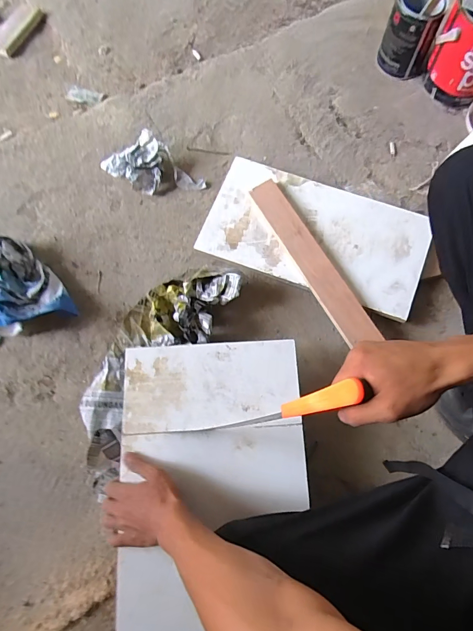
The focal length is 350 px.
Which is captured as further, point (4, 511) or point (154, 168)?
point (154, 168)

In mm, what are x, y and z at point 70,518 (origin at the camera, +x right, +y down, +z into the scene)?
(-273, 340, 574)

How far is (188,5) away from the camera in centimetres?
100.0

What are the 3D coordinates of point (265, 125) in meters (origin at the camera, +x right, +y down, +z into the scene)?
(0.071, -0.416, 0.835)

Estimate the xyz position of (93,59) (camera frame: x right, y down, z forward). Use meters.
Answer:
(-0.332, -0.597, 0.947)

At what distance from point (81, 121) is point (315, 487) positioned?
890 mm

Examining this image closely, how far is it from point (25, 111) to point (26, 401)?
2.187 ft

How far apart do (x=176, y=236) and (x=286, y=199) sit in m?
0.229

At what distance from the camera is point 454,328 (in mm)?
658

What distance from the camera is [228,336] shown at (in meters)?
0.668

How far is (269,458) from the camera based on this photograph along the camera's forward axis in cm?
50.2

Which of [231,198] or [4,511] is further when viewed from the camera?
[231,198]

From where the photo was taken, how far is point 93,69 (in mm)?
939

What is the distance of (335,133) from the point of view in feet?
2.694

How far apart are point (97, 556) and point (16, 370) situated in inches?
13.86

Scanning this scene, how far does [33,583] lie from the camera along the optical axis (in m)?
0.547

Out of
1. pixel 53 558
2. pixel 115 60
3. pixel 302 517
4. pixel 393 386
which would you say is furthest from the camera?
pixel 115 60

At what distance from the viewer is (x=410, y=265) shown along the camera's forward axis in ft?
2.154

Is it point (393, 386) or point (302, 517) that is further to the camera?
point (302, 517)

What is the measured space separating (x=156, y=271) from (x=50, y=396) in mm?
298

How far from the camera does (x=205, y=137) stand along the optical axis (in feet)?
2.686

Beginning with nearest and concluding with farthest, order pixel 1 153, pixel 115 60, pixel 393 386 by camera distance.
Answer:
pixel 393 386, pixel 1 153, pixel 115 60

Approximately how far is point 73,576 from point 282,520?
38.3 centimetres
